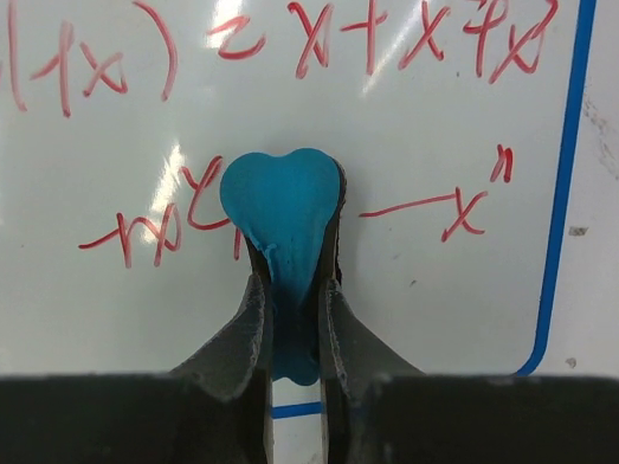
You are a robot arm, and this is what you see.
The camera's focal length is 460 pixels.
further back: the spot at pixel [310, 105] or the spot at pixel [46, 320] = the spot at pixel [46, 320]
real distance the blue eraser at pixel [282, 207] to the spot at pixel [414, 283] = 7.0 centimeters
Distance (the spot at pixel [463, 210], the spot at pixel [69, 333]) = 16.5 centimeters
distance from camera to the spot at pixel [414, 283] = 17.7 centimeters
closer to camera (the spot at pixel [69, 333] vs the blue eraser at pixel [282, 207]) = the blue eraser at pixel [282, 207]
